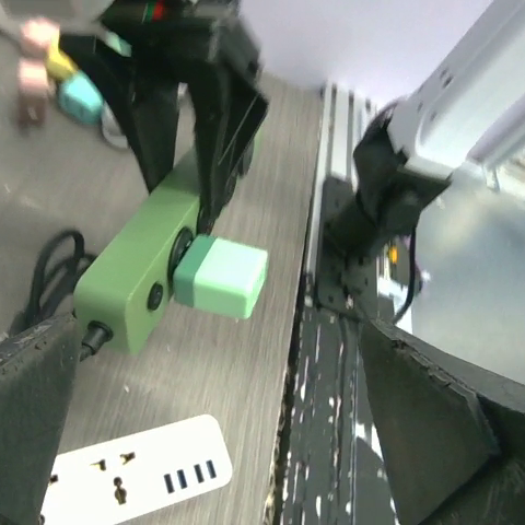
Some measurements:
1. If the camera rolled a half turn around its lens axis, which side of the image would the white power strip be on, right or left? Return JSON.
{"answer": "right"}
2. If the camera turned toward the white power strip and badly overshot, from which edge of the view would the white power strip leave, left or right? Return JSON.
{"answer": "right"}
